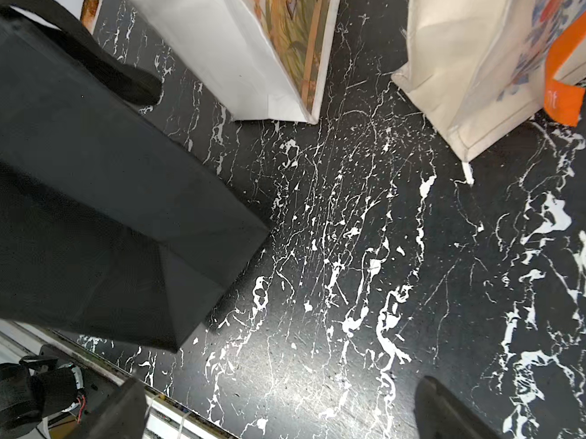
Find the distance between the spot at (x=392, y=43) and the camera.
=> 16.3 inches
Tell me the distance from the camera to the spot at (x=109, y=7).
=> 25.1 inches
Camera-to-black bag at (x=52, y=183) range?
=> 8.4 inches
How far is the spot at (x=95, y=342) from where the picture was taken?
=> 19.9 inches
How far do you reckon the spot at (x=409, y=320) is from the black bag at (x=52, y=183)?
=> 14.5 inches
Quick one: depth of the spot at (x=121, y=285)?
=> 11.6 inches
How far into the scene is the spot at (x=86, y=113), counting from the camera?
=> 7.6 inches
